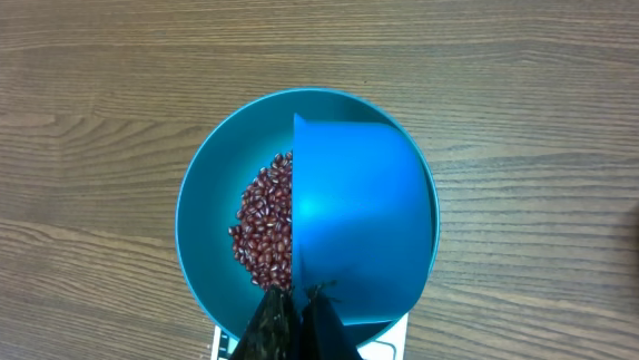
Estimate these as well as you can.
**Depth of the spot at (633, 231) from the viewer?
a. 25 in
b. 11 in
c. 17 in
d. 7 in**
b. 11 in

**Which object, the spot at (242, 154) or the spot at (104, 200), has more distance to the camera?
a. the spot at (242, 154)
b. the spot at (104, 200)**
b. the spot at (104, 200)

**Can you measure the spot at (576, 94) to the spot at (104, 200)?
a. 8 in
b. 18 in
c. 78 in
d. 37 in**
b. 18 in

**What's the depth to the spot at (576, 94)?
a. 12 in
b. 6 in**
a. 12 in

